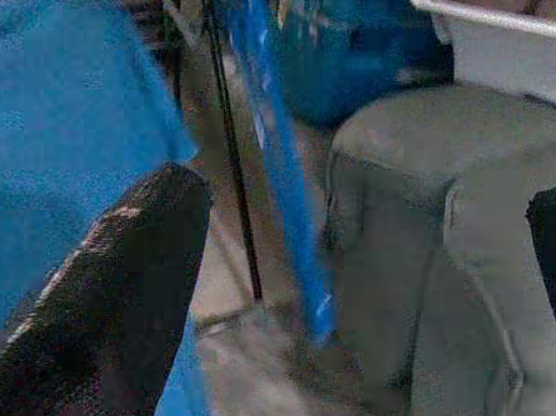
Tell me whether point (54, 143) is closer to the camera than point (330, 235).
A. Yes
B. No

A.

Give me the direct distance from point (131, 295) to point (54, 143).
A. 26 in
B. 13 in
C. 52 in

B.

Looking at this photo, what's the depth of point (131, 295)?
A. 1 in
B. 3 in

B.

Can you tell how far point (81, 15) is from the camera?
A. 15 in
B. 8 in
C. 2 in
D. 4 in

A.

